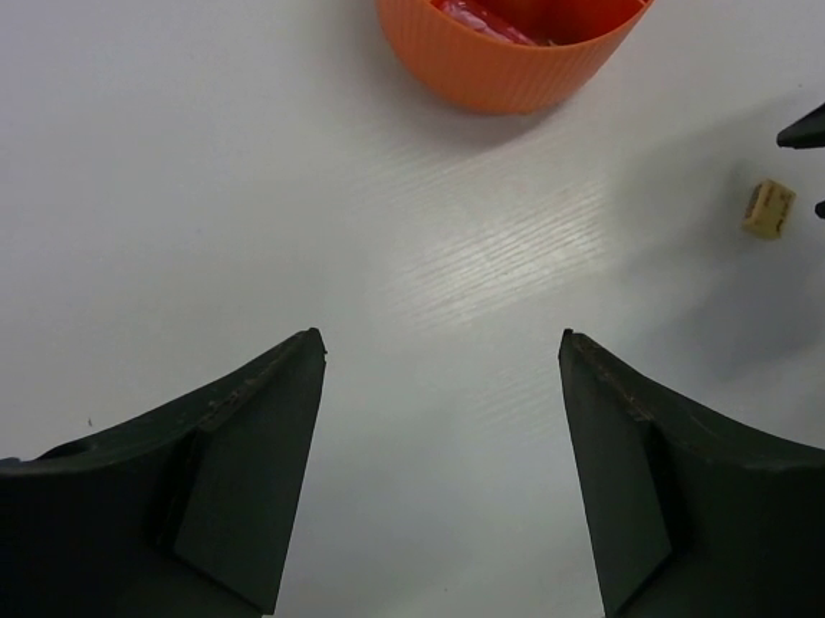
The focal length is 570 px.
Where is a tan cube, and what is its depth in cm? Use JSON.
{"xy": [771, 209], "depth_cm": 35.1}
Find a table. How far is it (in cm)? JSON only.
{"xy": [214, 144], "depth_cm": 31.8}
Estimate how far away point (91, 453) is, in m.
0.072
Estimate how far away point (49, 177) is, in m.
0.302
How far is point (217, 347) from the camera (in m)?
0.301
